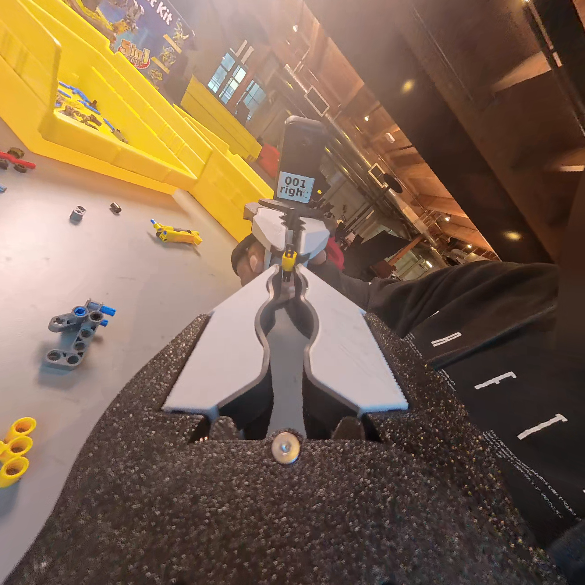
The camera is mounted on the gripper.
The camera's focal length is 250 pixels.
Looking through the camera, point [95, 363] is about 151 mm away.
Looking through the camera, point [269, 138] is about 4783 mm away.
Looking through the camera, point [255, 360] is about 77 mm away.
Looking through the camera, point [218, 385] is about 69 mm away.
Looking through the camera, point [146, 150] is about 419 mm away.
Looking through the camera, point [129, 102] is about 418 mm away.
